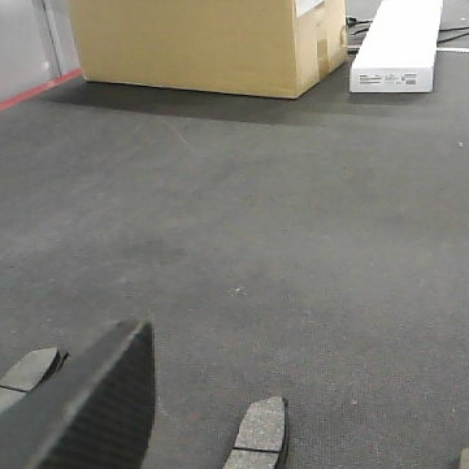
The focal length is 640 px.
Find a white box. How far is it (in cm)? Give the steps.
Position in the image: (394, 60)
Opposite edges: (361, 45), (435, 45)
Span in pixels = 435 - 361 = 74 px
True span ≈ 13.6 cm
Depth = focal length · true span / span in pixels = 640 · 13.6 / 74 = 117.6 cm
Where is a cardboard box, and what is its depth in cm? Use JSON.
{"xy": [238, 18], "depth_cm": 106.1}
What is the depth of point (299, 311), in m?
0.581
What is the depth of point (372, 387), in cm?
49.2
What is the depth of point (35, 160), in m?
0.929
